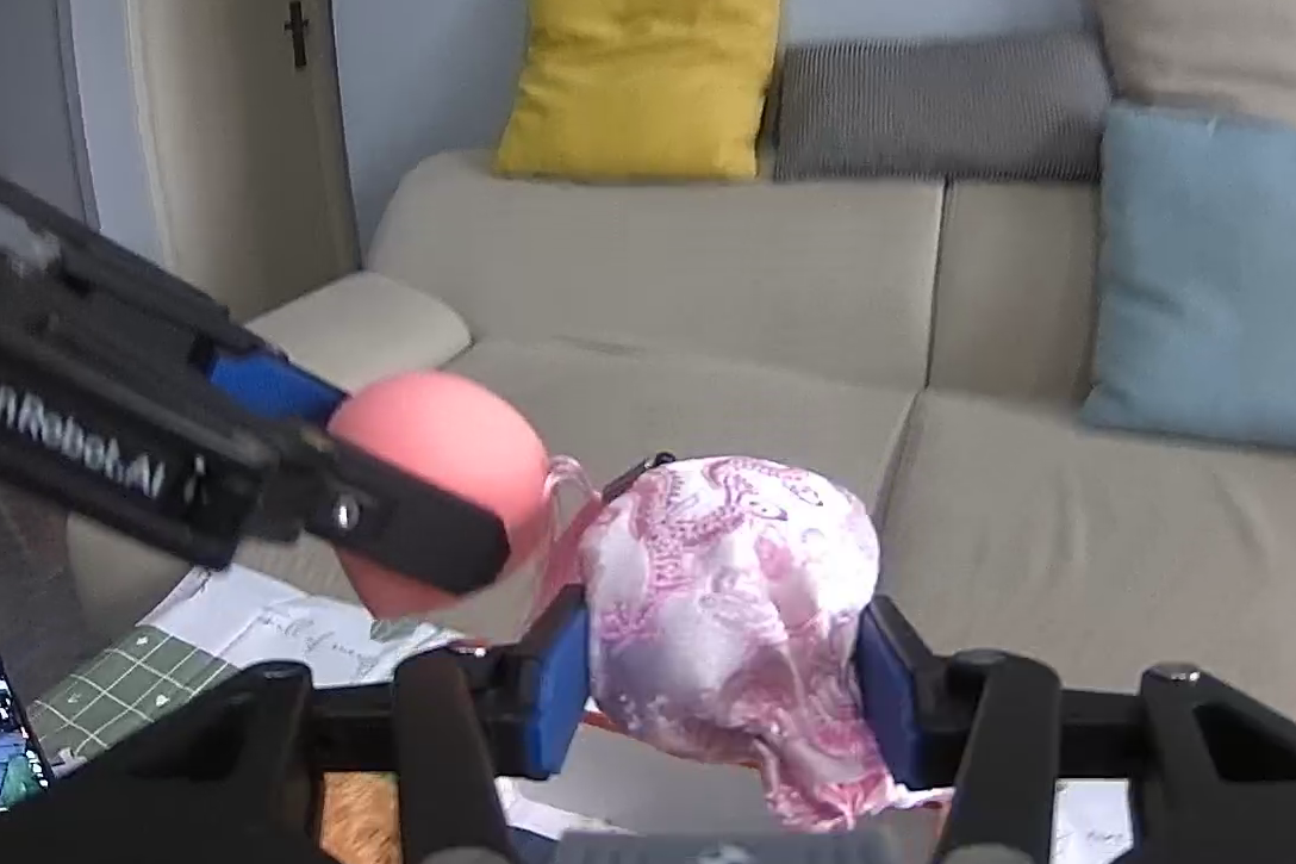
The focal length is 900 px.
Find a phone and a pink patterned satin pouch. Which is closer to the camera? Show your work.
Phone: pixel (4, 758), depth ~ 43.6 cm
Pink patterned satin pouch: pixel (726, 576), depth ~ 13.4 cm
Compare the depths: 13.4 < 43.6
Answer: pink patterned satin pouch
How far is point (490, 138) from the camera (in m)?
1.566
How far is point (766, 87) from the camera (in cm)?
129.7
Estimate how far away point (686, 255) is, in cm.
128.3
